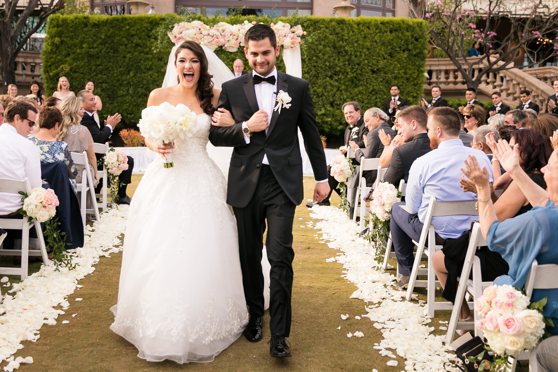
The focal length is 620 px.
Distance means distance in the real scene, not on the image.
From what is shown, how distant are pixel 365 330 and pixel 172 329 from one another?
1658 mm

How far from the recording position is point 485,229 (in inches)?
159

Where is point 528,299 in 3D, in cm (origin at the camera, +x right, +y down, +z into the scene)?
(126, 57, 317)

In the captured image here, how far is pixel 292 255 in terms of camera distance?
174 inches

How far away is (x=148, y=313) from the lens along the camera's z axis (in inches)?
171

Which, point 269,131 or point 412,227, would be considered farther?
point 412,227

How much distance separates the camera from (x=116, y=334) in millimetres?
4799

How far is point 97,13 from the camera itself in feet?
78.8

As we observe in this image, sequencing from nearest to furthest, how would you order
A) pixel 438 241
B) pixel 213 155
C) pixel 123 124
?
pixel 438 241, pixel 213 155, pixel 123 124

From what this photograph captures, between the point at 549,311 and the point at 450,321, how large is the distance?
151 centimetres

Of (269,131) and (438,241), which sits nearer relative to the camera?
(269,131)

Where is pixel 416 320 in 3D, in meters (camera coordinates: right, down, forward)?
(1.15, 1.12, 5.24)

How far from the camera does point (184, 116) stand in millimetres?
4466

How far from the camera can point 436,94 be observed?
55.3 feet

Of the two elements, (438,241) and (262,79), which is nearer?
(262,79)

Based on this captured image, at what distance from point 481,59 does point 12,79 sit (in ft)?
53.6

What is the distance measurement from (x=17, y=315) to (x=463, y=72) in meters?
20.3

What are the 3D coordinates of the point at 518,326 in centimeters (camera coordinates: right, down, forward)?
(117, 69, 307)

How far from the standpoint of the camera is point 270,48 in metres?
4.37

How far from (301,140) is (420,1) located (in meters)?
12.3

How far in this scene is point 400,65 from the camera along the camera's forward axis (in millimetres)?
19448

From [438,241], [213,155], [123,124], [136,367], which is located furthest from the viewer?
[123,124]

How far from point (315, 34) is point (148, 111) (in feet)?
49.6
